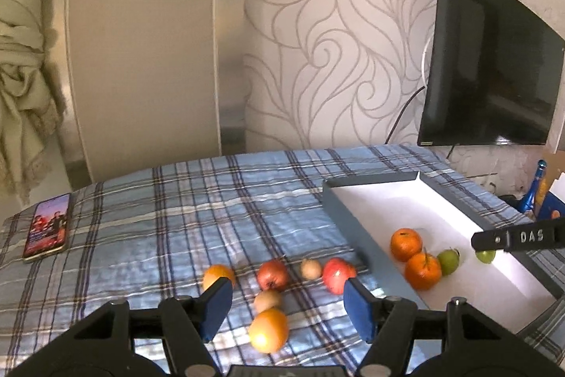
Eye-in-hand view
Sweeping the gripper from the image's right edge toward its left edge, which object does it meet first, the dark TV or the orange near (268, 332)? The dark TV
Suppose a half-photo thumbnail must exclude the dark TV. Which half, left or right, should it show? Left
If the gripper always grabs whichever remaining object is closest to the camera, would it grab the blue bottle near (526, 204) earlier than the orange near (268, 332)? No
Does the blue bottle near (526, 204) come after or before the image centre in a left-to-right scan? After
Suppose a person claims the dark TV is closer to the lens than the orange near (268, 332). Is that person right or wrong? Wrong
Where should a robot be, right or left of the green fruit near (448, 258), to push it away from the side edge of the picture it's nearest? Right
